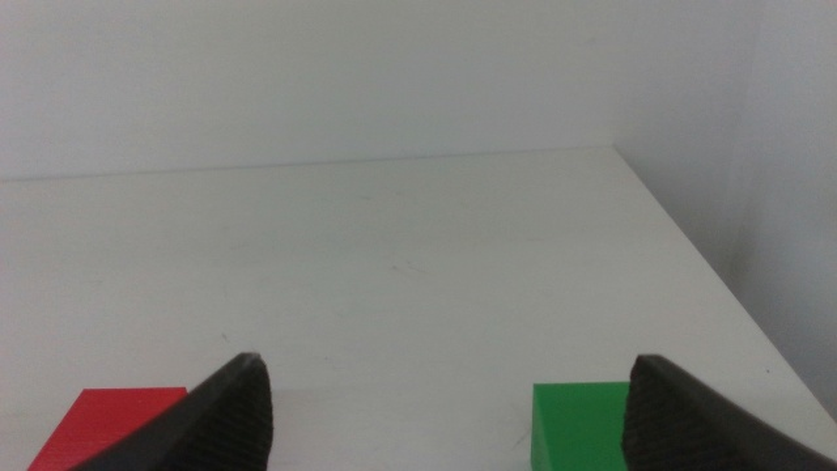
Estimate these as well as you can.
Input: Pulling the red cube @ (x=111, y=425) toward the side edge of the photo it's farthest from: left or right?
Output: right
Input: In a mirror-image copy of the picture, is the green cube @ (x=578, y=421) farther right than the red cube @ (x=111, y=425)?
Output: no
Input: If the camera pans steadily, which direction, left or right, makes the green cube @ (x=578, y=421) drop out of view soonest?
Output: left
